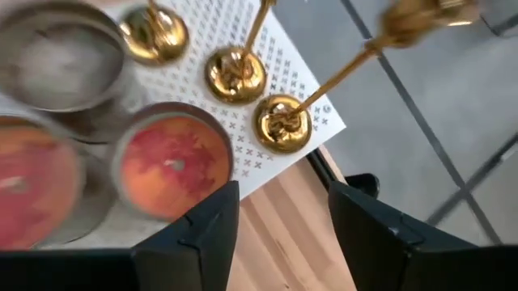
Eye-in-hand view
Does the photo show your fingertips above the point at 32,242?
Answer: yes
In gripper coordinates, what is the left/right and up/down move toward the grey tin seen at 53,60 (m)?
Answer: left 0.146 and up 0.048
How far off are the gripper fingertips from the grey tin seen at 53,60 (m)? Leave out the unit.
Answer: 0.172
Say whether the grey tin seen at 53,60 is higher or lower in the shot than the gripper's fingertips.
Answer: higher
